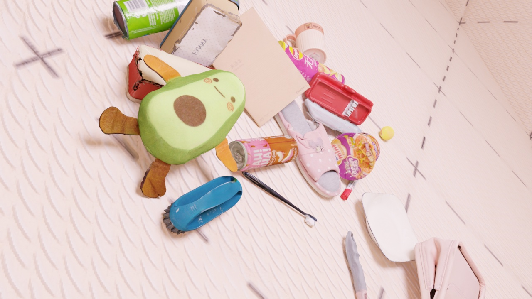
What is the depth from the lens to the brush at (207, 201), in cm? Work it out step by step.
Opposite edges: (165, 226), (240, 183)
Physical span parallel to the image plane: about 13.2 cm
Span in the image = sqrt((240 - 165)^2 + (226 - 183)^2) = 86 px
Focal length: about 380 px
Depth = focal length * physical span / span in the image = 380 * 13.2 / 86 = 58.3 cm
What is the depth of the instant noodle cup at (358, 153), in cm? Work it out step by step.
Opposite edges: (332, 146), (379, 146)
Physical span parallel to the image plane: about 11.1 cm
Span in the image = 379 - 332 = 47 px
Depth = focal length * physical span / span in the image = 380 * 11.1 / 47 = 89.7 cm
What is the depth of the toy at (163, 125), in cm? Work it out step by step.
Opposite edges: (100, 116), (239, 116)
Physical span parallel to the image plane: about 21.9 cm
Span in the image = 239 - 100 = 139 px
Depth = focal length * physical span / span in the image = 380 * 21.9 / 139 = 59.9 cm
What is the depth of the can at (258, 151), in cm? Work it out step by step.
Opposite edges: (232, 156), (297, 146)
Physical span parallel to the image plane: about 12.5 cm
Span in the image = sqrt((297 - 232)^2 + (156 - 146)^2) = 66 px
Depth = focal length * physical span / span in the image = 380 * 12.5 / 66 = 72.0 cm
